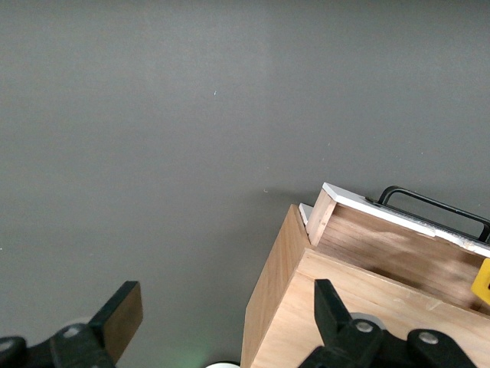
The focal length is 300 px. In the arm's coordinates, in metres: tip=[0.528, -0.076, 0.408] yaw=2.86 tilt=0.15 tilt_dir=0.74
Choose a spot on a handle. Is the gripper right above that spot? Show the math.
Handle: pixel (390, 191)
Where the gripper would land: (258, 173)
Offset right in the image: about 0.187 m
Offset up in the image: about 0.002 m
Image right, in the arm's axes = (cos(yaw), sin(yaw)) = (cos(2.86), sin(2.86)) = (-0.961, 0.278)
Image up, in the arm's axes = (-sin(yaw), cos(yaw)) = (-0.278, -0.961)
Move = offset right * image right + offset up * image up = 0.187 * (-0.961, 0.278) + 0.002 * (-0.278, -0.961) = (-0.180, 0.050) m
New position = tip + move = (0.528, -0.076) + (-0.180, 0.050) = (0.348, -0.026) m
Distance to move = sqrt((-0.180)^2 + 0.050^2) = 0.187 m
Lined up (within 0.02 m)? 0.187 >= 0.02, so no
